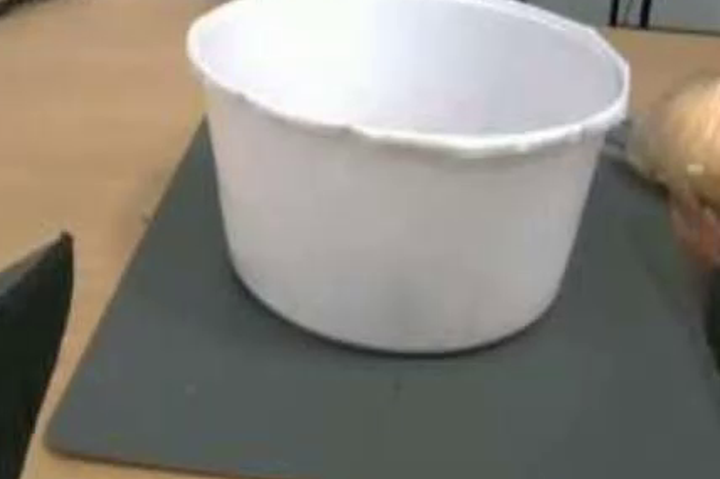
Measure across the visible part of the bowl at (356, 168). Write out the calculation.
Actual span: about 18.0 cm
Opposite edges: (214, 168), (594, 168)
Span in pixels = 594 - 214 = 380 px
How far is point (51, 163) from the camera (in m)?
0.559
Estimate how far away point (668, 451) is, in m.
0.350
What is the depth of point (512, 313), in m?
0.395
